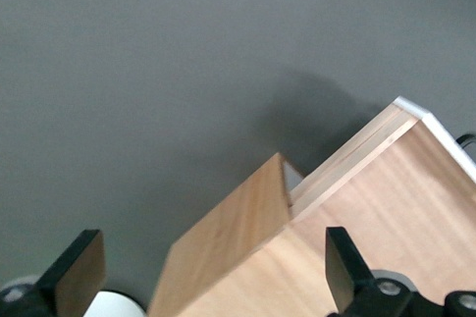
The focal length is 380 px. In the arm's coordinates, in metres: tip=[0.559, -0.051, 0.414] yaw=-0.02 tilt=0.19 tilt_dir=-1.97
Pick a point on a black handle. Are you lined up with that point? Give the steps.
Black handle: at (469, 138)
Going straight down, the gripper lands at: (253, 76)
Offset right in the image ≈ 0.255 m
Offset up in the image ≈ -0.050 m
Image right, in the arm's axes = (cos(yaw), sin(yaw)) = (cos(-0.02), sin(-0.02)) = (1.000, -0.020)
Image up, in the arm's axes = (-sin(yaw), cos(yaw)) = (0.020, 1.000)
Move = offset right × image right + offset up × image up = 0.255 × (1.000, -0.020) + (-0.050) × (0.020, 1.000) = (0.254, -0.055) m
New position = tip + move = (0.559, -0.051) + (0.254, -0.055) = (0.813, -0.106) m
Length of the move = √(0.254² + (-0.055)²) = 0.260 m
Lined up (within 0.02 m)? 0.260 ≥ 0.02, so no
